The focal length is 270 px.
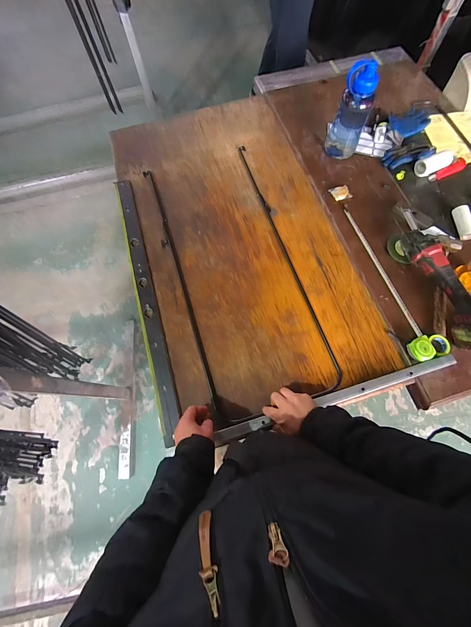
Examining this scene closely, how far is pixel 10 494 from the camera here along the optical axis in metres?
1.277

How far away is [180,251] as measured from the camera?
0.848 m

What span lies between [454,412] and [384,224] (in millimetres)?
1097

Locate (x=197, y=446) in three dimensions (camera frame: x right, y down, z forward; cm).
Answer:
(-7.3, 24.9, 51.2)

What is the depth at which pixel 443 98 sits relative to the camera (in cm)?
107.4

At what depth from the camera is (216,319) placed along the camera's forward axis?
2.533ft

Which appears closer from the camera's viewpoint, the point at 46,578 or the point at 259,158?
the point at 259,158

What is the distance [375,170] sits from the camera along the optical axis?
0.938m

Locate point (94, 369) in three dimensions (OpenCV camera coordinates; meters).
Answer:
(-0.765, 0.302, 1.465)

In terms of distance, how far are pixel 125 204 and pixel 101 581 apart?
3.031ft

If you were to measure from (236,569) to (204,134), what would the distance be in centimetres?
120.0

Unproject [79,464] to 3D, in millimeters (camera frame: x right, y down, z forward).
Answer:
(-766, 741, 1342)

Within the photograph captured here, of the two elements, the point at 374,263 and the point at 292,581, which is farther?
the point at 374,263

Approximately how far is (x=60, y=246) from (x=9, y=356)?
3.304 feet

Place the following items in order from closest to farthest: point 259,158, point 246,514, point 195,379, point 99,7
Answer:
point 246,514, point 195,379, point 259,158, point 99,7

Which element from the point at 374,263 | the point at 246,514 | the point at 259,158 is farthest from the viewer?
the point at 259,158

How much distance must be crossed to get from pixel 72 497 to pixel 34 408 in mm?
469

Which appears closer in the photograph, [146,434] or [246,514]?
[246,514]

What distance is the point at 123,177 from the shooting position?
0.948m

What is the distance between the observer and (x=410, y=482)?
0.376m

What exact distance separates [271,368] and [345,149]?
823mm

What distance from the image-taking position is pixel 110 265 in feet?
5.547

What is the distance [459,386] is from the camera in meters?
0.689
